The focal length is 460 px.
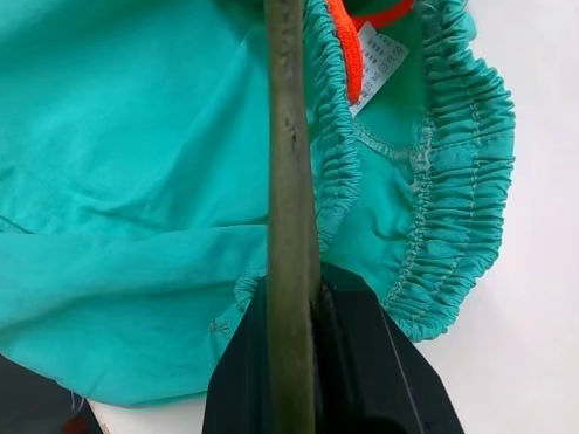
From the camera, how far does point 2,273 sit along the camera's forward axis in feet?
0.436

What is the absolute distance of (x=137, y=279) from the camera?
0.137 meters

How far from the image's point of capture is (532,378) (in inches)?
6.08

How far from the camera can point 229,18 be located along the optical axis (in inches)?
6.23

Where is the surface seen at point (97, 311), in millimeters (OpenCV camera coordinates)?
(-60, 30, 139)

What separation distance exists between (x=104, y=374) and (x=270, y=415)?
93 mm

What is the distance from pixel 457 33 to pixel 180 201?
9.2cm

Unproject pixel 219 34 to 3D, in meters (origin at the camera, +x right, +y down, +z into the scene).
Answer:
(-0.024, -0.062, 0.159)

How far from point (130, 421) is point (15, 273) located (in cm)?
5.8

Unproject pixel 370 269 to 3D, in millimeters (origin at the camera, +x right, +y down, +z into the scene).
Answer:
(21, 14, 125)

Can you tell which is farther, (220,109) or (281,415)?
(220,109)

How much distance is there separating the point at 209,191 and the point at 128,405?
0.236 feet

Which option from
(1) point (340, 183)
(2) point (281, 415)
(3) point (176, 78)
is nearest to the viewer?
(2) point (281, 415)

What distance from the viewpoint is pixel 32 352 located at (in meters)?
0.134

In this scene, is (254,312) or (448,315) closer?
(254,312)

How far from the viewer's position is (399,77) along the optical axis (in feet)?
0.463

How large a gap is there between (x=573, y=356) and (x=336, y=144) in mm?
118

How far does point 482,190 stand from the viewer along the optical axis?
115 millimetres

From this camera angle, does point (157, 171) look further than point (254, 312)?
Yes

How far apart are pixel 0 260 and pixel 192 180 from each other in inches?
2.51

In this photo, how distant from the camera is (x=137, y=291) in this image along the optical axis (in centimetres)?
13.9

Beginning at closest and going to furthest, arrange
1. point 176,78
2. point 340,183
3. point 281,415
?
point 281,415, point 340,183, point 176,78

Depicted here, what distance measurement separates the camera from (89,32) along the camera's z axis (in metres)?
0.149
